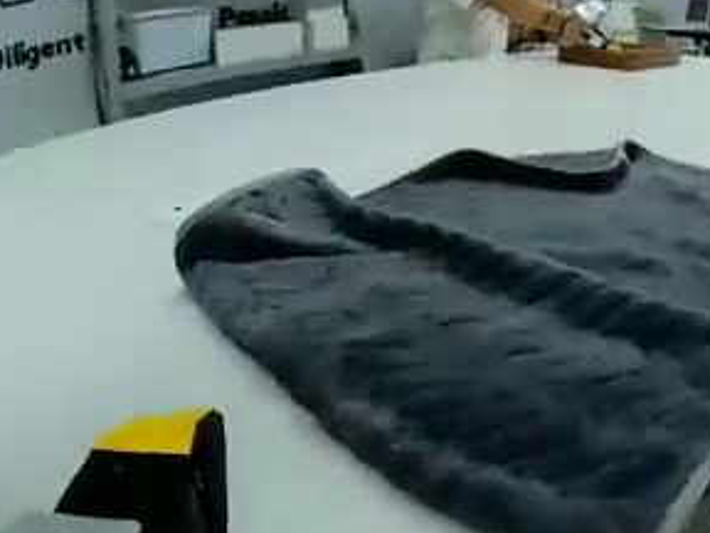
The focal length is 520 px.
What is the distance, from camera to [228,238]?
12.90 inches

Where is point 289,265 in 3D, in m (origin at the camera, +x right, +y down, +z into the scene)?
(-0.040, 0.000, 0.319)

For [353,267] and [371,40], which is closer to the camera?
[353,267]

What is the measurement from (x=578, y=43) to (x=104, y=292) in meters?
1.355

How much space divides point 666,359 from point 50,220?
55.8cm

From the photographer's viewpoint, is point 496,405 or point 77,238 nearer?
point 496,405

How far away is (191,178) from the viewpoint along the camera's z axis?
0.575 metres

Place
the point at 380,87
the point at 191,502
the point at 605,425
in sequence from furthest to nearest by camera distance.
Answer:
the point at 380,87
the point at 605,425
the point at 191,502

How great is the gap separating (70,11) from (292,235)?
249.6 centimetres

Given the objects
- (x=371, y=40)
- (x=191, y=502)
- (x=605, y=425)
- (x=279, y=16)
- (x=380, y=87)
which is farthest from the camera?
(x=279, y=16)

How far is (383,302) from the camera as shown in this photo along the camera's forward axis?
0.277 m

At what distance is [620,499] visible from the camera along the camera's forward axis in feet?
0.473

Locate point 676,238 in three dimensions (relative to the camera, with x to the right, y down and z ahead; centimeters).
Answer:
(22.7, -1.5, 32.2)

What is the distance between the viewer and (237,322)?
0.283m

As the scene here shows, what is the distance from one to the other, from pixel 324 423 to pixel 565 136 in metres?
0.520

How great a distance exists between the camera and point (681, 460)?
146 mm

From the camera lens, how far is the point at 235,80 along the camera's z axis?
251.2cm

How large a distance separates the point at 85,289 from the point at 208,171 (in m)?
0.264

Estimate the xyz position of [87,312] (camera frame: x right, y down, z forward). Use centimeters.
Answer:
(-19.1, 3.8, 33.4)

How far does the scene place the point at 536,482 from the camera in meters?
0.166

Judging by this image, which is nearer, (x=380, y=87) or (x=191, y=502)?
(x=191, y=502)

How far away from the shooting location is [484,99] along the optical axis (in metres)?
0.848

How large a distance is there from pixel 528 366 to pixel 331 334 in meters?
0.094
